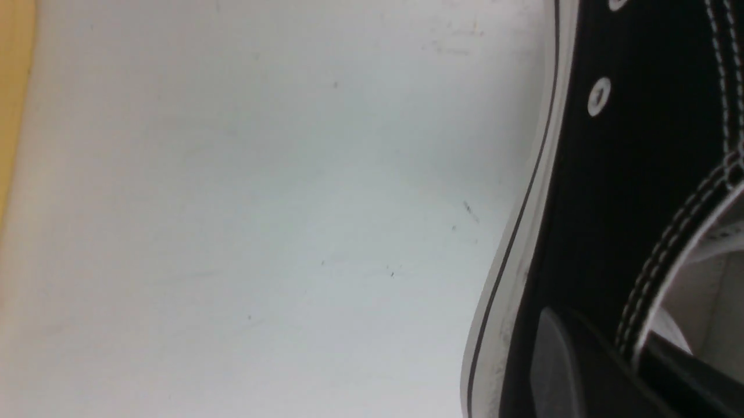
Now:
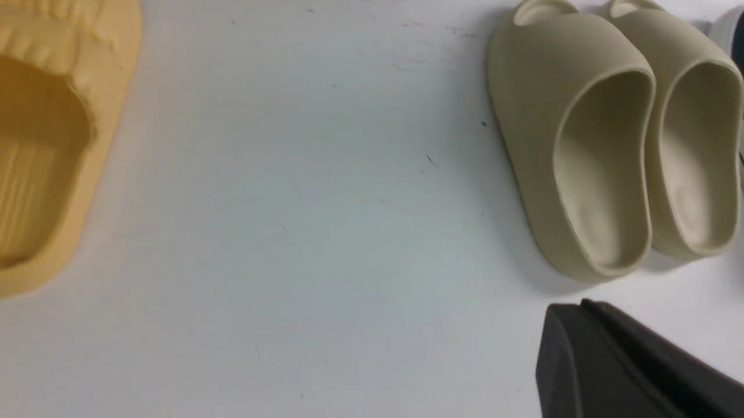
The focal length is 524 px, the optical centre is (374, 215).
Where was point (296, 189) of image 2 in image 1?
[269, 250]
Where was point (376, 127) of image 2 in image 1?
[392, 152]
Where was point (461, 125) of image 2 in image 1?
[521, 147]
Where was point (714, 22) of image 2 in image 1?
out of view
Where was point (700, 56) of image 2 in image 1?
out of view
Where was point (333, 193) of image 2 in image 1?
[320, 255]
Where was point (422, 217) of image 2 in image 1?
[442, 288]
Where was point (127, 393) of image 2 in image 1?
out of view
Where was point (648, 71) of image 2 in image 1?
out of view
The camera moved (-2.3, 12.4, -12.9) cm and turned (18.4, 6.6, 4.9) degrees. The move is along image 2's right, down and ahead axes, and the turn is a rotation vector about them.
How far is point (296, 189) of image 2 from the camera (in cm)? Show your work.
Match in image 1: (269, 250)
Lens distortion: small
With the camera's turn undone = (269, 250) rotated by (-18.4, -6.6, -4.9) degrees = (204, 446)
Shift in y = 446 − 189 = 257 px
Pixels from centre = 446 − 215 = 231 px
Depth = (focal length × move down − pixels from centre × move ahead) ÷ shift = (524 × 12.4 − 231 × (-12.9)) ÷ 257 = (6497.6 − (-2979.9)) ÷ 257 = 9477.5 ÷ 257 = 36.9 cm
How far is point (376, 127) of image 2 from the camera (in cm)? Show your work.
Match in image 1: (392, 152)
Lens distortion: small
With the camera's turn undone = (392, 152) rotated by (-18.4, -6.6, -4.9) degrees = (333, 323)
Shift in y = 323 − 127 = 196 px
Pixels from centre = 323 − 215 = 108 px
Depth = (focal length × move down − pixels from centre × move ahead) ÷ shift = (524 × 12.4 − 108 × (-12.9)) ÷ 196 = (6497.6 − (-1393.2)) ÷ 196 = 7890.8 ÷ 196 = 40.3 cm
